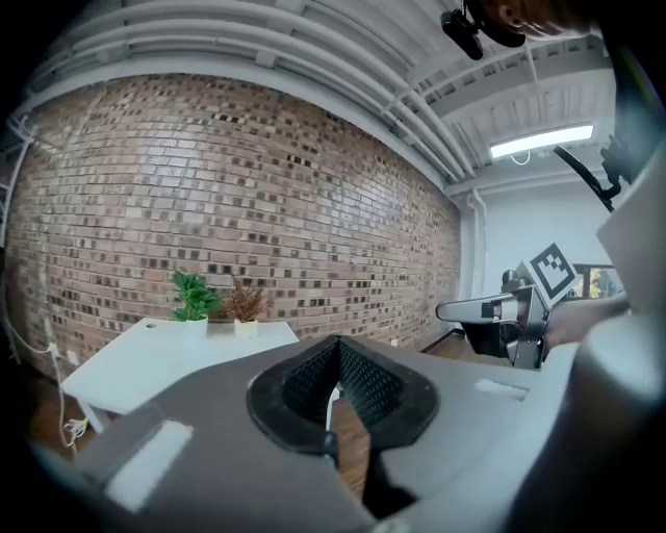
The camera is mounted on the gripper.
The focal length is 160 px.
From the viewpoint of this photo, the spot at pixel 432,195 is 1.82 m away.
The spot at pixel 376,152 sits 1.26 m from the camera.
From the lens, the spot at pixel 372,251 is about 1.23 m away.
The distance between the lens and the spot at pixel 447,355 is 1.70 m.
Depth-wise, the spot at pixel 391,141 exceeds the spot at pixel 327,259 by 0.35 m.
